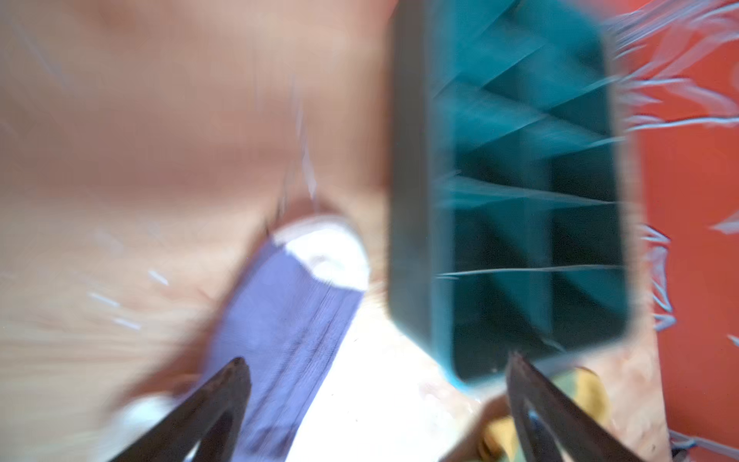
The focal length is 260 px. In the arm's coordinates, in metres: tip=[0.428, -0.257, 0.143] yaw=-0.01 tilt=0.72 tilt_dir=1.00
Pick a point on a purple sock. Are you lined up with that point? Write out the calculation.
Purple sock: at (288, 315)
Where the gripper would land if it went straight down: (308, 313)
Error right in the picture ≈ -0.014 m
Error up in the picture ≈ 0.000 m
Picture right, in the arm's axes = (cos(yaw), sin(yaw)) = (cos(-0.01), sin(-0.01)) = (1.000, -0.010)
Picture up, in the arm's axes = (-sin(yaw), cos(yaw)) = (0.010, 1.000)
Move = error right × picture right + error up × picture up = -0.014 × (1.000, -0.010) + 0.000 × (0.010, 1.000) = (-0.014, 0.000) m
Goal = tip + move = (0.428, -0.257) + (-0.014, 0.000) = (0.414, -0.257) m
Distance to move = √((-0.014)² + 0.000²) = 0.014 m
Lined up (within 0.02 m)? 0.014 < 0.02, so yes
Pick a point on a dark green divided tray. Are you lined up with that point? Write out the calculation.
Dark green divided tray: at (483, 71)
Where the gripper would land if it went straight down: (308, 313)
Error right in the picture ≈ 0.149 m
Error up in the picture ≈ 0.201 m
Picture right, in the arm's axes = (cos(yaw), sin(yaw)) = (cos(-0.01), sin(-0.01)) = (1.000, -0.010)
Picture up, in the arm's axes = (-sin(yaw), cos(yaw)) = (0.010, 1.000)
Move = error right × picture right + error up × picture up = 0.149 × (1.000, -0.010) + 0.201 × (0.010, 1.000) = (0.151, 0.200) m
Goal = tip + move = (0.428, -0.257) + (0.151, 0.200) = (0.579, -0.057) m
Distance to move = √(0.151² + 0.200²) = 0.251 m
Lined up (within 0.02 m)? 0.251 ≥ 0.02, so no
